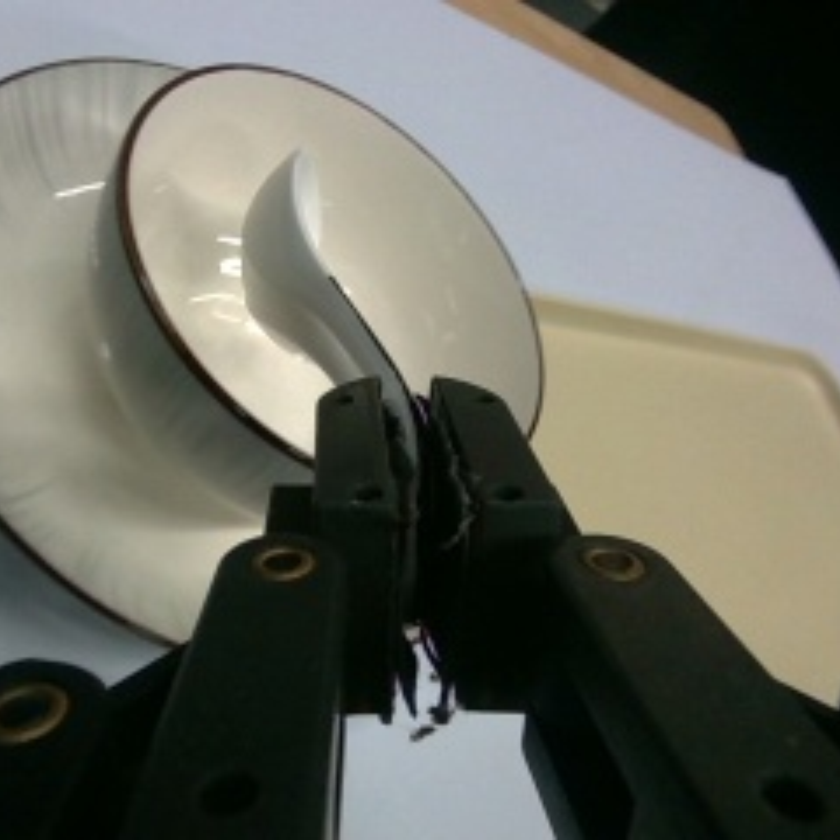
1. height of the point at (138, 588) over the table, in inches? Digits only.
0.7
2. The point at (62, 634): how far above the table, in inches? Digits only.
0.0
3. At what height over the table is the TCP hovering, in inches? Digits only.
3.8
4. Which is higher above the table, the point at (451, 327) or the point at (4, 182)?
point at (451, 327)
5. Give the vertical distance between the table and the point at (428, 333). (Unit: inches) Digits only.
2.0
